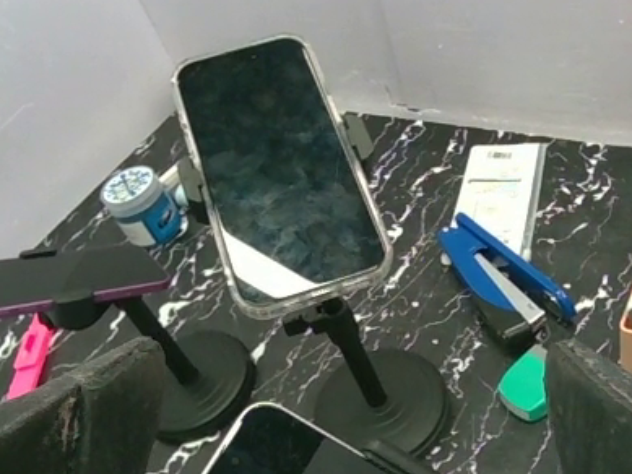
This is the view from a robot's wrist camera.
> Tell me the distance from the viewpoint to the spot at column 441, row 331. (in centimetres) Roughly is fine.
61 centimetres
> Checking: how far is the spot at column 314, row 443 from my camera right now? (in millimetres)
282 millimetres
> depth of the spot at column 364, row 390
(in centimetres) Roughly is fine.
54 centimetres
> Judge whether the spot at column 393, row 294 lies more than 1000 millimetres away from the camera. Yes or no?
No
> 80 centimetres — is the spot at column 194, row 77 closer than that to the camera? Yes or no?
Yes
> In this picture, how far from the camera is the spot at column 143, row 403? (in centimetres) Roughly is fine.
14 centimetres
